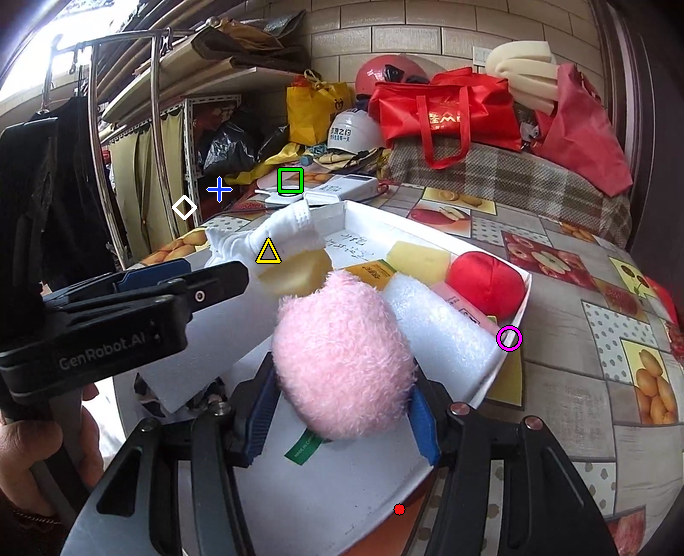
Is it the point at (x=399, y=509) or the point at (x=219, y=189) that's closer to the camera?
the point at (x=399, y=509)
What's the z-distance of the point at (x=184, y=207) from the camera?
~35.7 in
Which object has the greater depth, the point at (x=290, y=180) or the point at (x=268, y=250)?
the point at (x=290, y=180)
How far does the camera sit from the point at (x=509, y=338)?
~5.5 in
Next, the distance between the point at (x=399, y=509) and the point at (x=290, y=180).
~24.6 in
